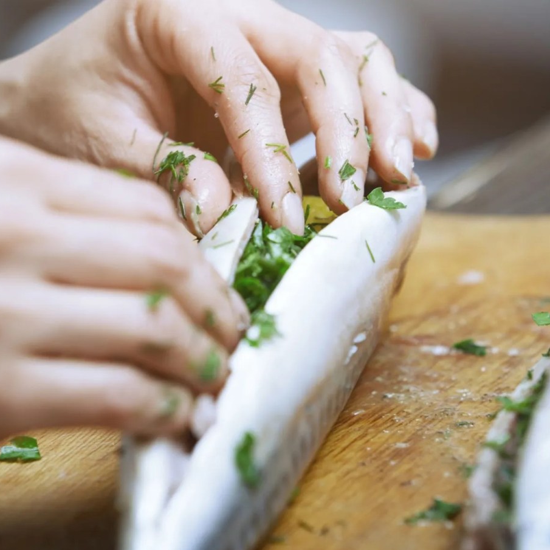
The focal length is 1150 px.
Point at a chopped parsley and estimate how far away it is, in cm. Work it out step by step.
Position in the image: (436, 513)
Edge pixels: (405, 521), (462, 507)
Span in pixels = sqrt((462 - 405)^2 + (521 - 507)^2) = 59 px
Physical span ≈ 1.8 cm
Distance from the camera = focal length * physical span / span in pixels = 1150 * 1.8 / 59 = 35.1 cm
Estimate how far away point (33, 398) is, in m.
0.292
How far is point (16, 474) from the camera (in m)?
0.392
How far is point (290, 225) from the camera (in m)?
0.394
